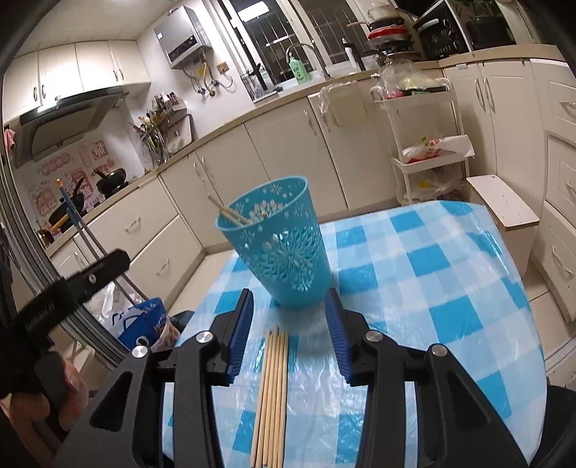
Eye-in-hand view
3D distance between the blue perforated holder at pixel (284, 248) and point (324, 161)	96 centimeters
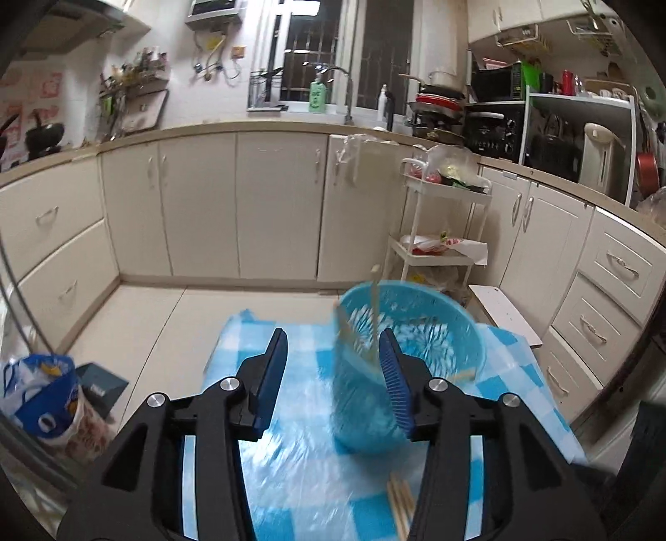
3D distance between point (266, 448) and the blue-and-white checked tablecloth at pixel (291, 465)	3 centimeters
